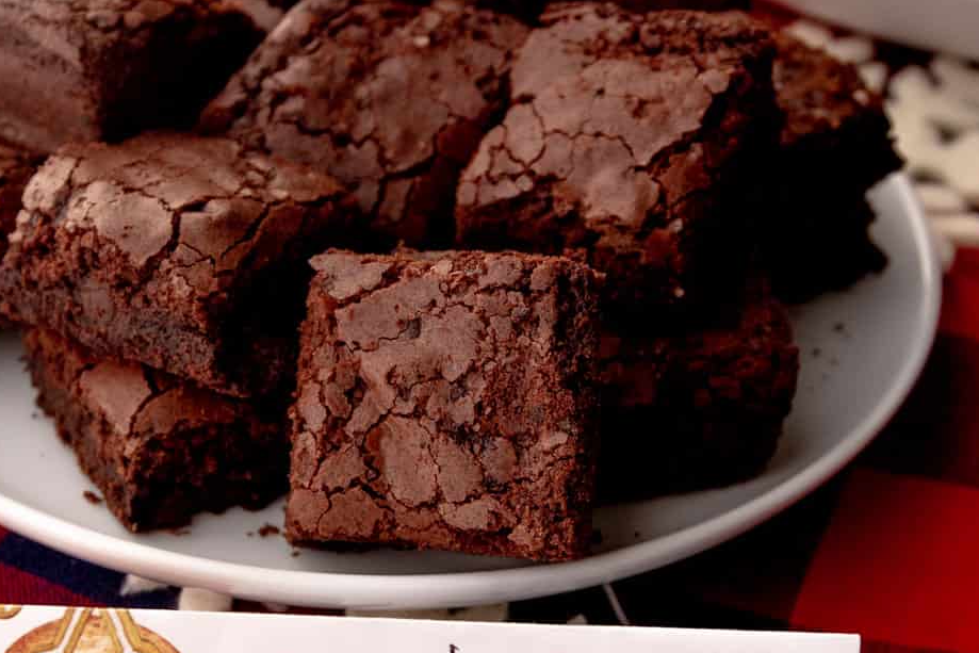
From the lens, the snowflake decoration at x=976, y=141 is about 20 in away.
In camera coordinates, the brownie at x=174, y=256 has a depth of 15 in.
